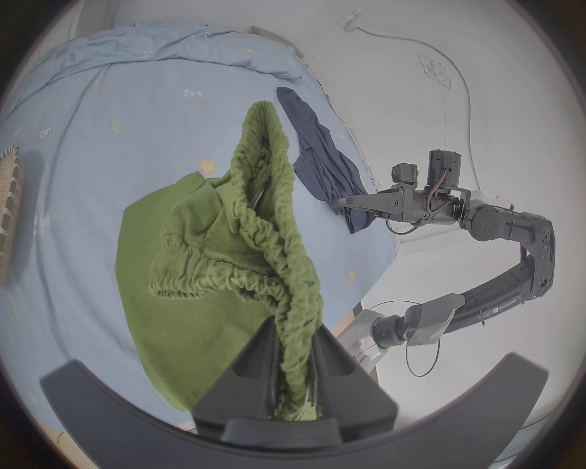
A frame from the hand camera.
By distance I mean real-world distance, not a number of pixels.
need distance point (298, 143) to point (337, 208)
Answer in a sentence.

Measured in 3D, the distance from point (298, 143) to point (337, 208) is 23.5 centimetres.

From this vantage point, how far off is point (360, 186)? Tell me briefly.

The depth at point (360, 186) is 52.8 centimetres.

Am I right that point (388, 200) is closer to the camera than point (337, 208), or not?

yep

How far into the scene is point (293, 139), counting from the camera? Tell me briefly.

The z-distance from the camera to point (293, 139) is 44.2 centimetres.

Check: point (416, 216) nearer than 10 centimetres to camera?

nope

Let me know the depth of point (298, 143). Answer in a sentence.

From where the picture was taken, point (298, 143) is about 45.0 centimetres away.

